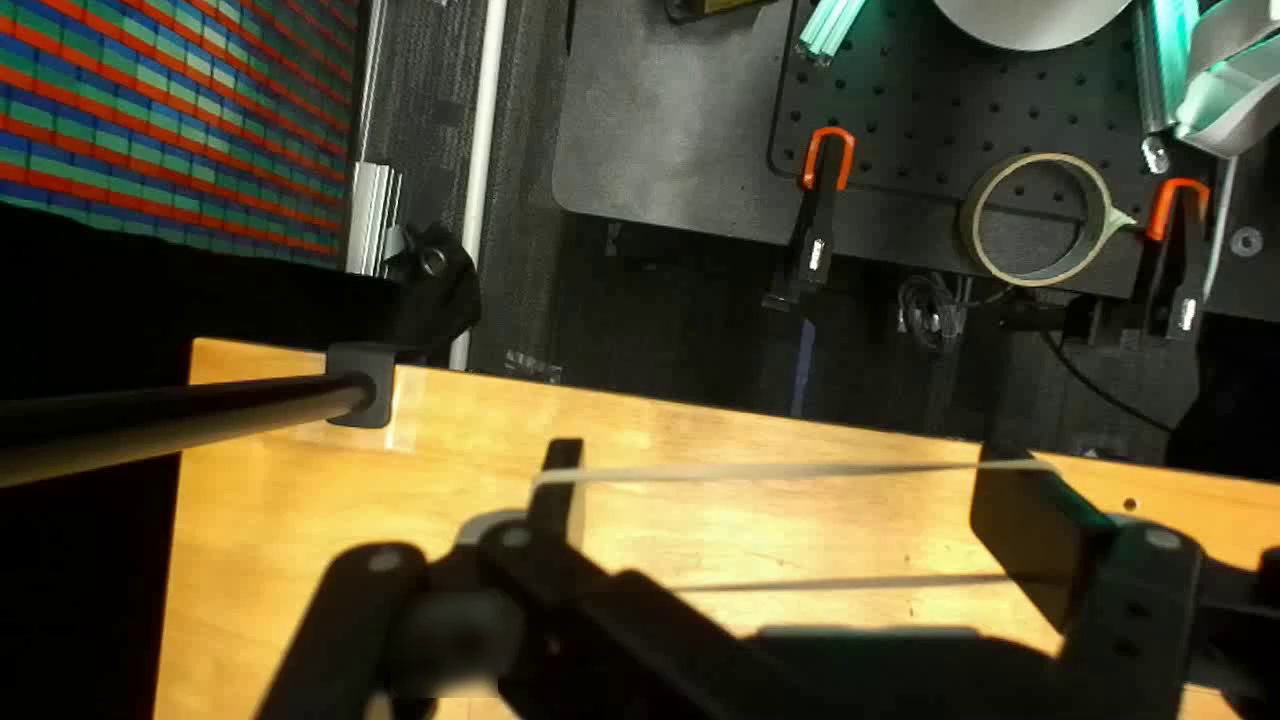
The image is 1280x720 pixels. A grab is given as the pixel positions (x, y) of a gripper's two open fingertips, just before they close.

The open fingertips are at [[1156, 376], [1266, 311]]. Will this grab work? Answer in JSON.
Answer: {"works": false, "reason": "misses"}

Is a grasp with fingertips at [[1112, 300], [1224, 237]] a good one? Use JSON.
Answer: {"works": true}

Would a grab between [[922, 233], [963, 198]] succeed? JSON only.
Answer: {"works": false, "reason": "finger_hits_object"}

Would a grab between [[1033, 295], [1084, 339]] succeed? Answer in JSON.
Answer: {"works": false, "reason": "misses"}

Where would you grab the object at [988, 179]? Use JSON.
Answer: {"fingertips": [[1038, 256], [1048, 299]]}

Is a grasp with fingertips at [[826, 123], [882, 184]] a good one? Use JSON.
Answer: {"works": false, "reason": "slips"}

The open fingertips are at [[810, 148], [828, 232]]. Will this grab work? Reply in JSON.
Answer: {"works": false, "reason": "finger_hits_object"}

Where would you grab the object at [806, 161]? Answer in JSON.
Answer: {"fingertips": [[783, 201], [846, 208]]}

